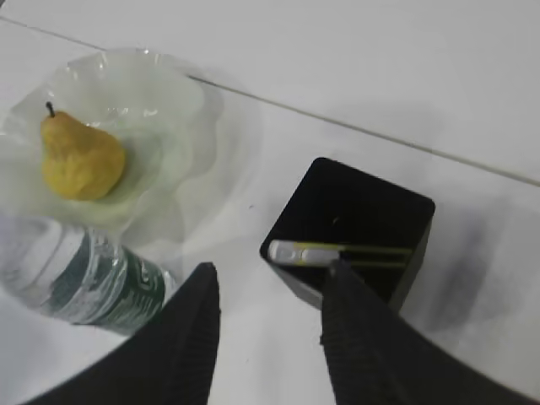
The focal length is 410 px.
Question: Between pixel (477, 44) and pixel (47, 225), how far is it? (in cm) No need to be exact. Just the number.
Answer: 39

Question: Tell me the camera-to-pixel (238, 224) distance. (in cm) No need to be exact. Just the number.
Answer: 37

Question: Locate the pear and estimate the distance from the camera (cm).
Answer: (80, 156), 37 cm

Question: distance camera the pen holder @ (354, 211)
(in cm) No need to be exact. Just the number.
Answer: 24

